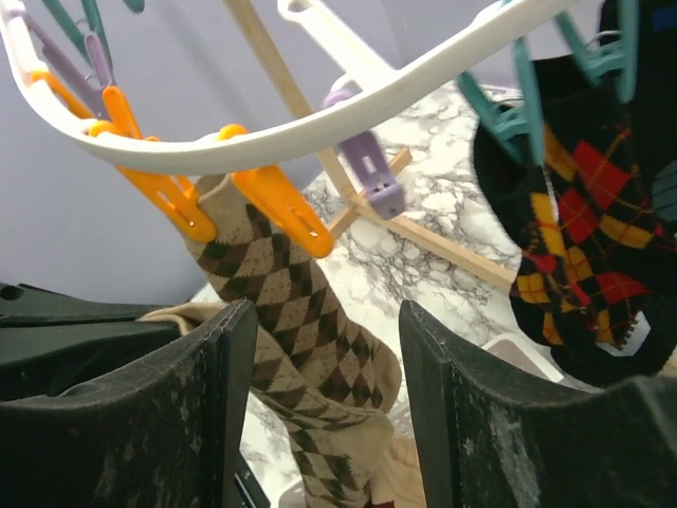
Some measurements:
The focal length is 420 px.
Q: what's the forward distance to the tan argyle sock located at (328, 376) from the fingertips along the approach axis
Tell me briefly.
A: Around 5.9 centimeters forward.
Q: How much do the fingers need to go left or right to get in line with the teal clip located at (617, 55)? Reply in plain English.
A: 13.1 centimeters right to line up with the teal clip located at (617, 55).
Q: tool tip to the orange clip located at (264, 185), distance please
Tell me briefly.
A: I estimate 6.0 centimeters.
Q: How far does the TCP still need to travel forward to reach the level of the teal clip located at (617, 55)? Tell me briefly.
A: Close to 10.7 centimeters.
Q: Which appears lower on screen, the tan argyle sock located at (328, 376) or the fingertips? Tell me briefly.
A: The tan argyle sock located at (328, 376) is lower in the shot.
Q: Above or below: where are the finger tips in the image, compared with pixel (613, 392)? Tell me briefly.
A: In the image, the finger tips are above pixel (613, 392).
